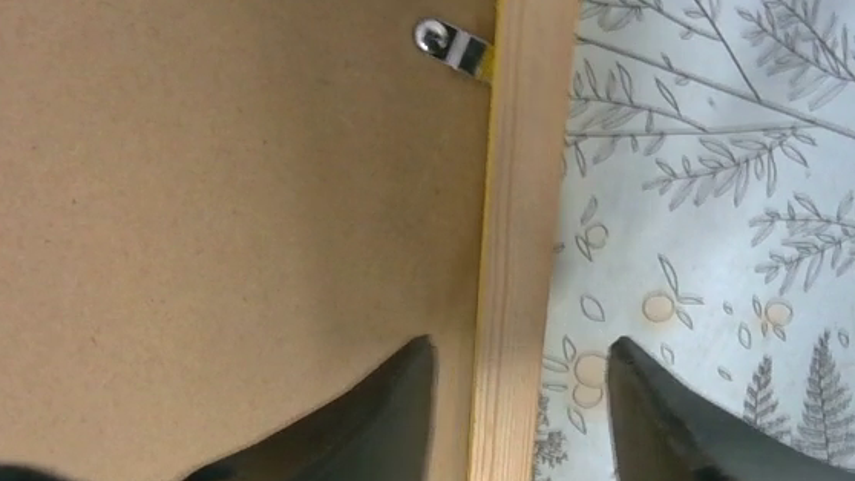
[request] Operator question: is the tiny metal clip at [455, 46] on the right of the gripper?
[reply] No.
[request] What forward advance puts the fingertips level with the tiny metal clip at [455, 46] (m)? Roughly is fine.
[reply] 0.04 m.
